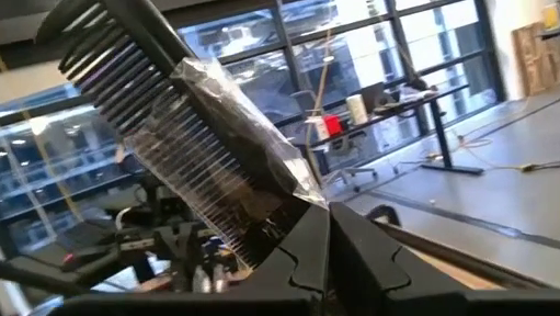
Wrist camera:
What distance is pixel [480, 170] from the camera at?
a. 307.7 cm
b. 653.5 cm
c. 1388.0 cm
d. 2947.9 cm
a
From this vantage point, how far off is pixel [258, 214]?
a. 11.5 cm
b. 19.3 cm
a
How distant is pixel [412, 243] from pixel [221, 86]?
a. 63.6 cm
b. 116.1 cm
a
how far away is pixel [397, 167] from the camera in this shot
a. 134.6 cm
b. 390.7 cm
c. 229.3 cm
b
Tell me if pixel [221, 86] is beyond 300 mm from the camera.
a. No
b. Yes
a
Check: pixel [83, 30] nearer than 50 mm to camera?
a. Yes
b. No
b
